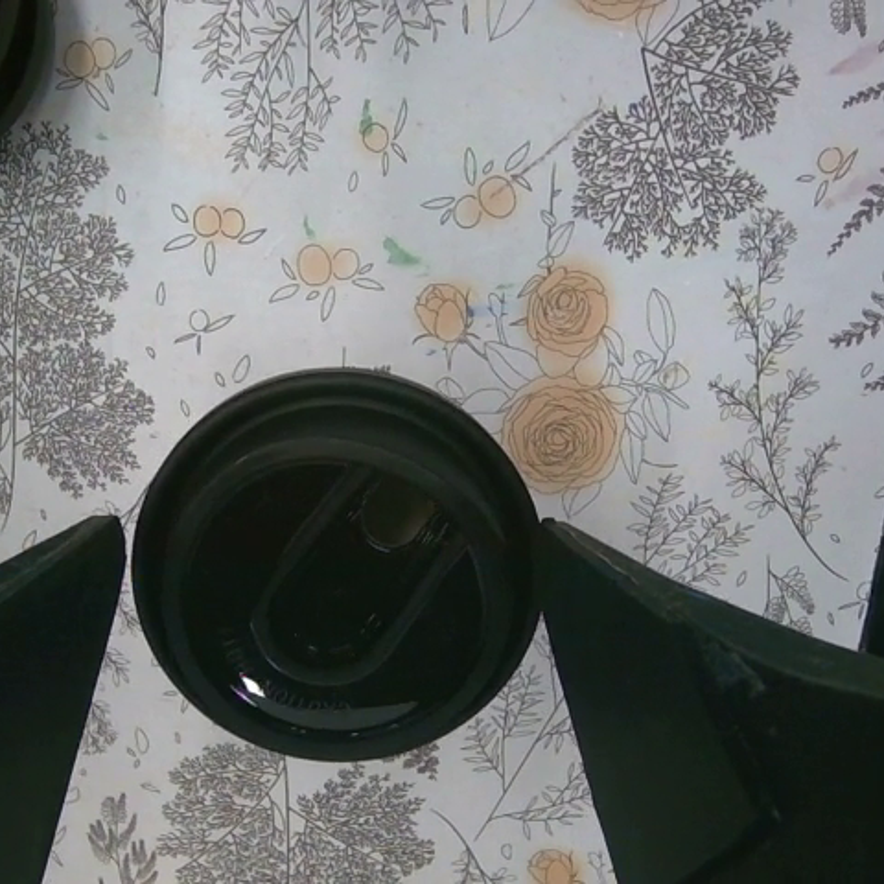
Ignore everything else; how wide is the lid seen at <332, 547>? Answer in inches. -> 3.2 inches.
